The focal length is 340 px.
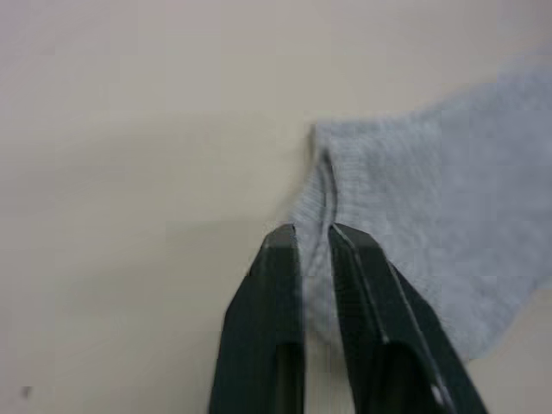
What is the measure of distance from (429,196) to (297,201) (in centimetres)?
5.8

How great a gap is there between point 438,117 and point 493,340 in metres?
0.101

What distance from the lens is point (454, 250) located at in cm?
14.1

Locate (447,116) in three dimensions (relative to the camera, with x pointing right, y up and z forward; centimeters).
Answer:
(8.4, 4.4, 16.5)

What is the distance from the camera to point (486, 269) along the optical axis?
0.142 m

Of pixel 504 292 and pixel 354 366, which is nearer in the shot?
pixel 354 366

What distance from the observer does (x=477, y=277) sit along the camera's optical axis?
0.139 meters

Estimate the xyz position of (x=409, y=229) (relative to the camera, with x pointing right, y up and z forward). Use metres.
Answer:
(0.053, -0.009, 0.136)

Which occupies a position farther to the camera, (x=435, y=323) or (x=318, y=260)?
(x=318, y=260)

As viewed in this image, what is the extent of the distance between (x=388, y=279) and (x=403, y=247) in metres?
0.068

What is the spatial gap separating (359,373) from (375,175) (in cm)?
8.5

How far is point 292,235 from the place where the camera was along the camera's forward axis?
0.087 m

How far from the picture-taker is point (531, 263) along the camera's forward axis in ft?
0.494

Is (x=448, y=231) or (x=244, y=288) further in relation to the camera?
(x=448, y=231)

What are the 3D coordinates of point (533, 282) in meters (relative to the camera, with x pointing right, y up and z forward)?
(0.113, -0.033, 0.148)

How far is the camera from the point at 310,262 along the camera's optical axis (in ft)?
0.377

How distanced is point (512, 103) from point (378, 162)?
102 millimetres

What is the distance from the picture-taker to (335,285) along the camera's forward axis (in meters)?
0.086

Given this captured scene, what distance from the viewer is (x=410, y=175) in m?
0.142

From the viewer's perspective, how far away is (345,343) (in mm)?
76
